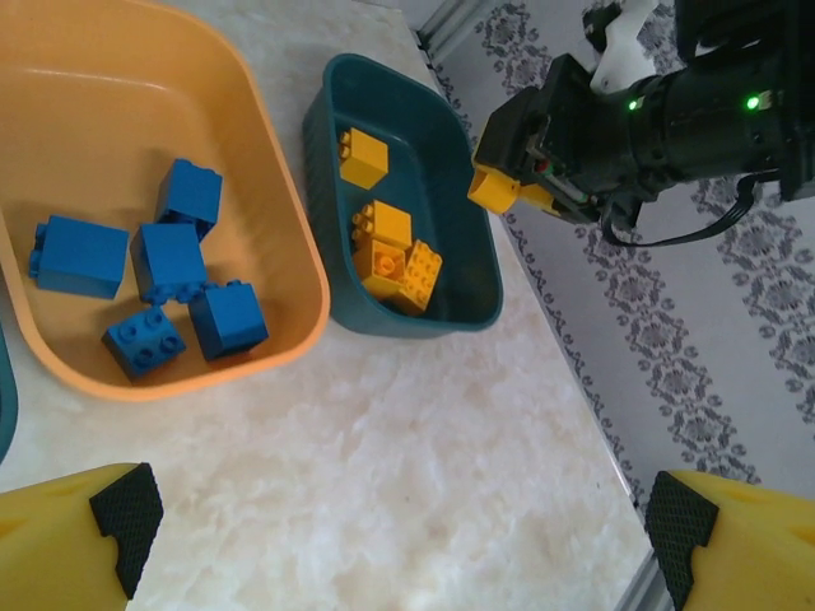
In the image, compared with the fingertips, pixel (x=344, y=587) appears lower.
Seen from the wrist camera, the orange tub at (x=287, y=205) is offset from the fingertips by 0.076 metres left.
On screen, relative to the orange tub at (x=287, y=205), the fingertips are lower.
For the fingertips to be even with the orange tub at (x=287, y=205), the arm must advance 0.257 metres.
